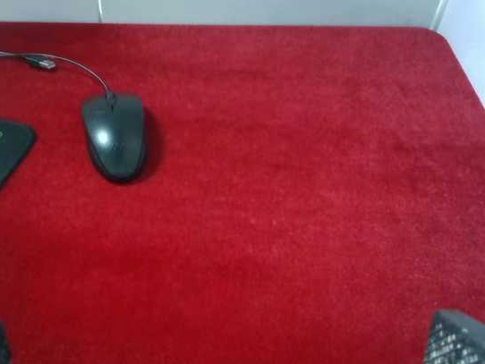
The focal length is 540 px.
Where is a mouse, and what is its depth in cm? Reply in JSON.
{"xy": [114, 116], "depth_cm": 48.5}
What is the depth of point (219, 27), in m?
0.655
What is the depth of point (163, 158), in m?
0.506
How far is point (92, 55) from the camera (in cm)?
60.8
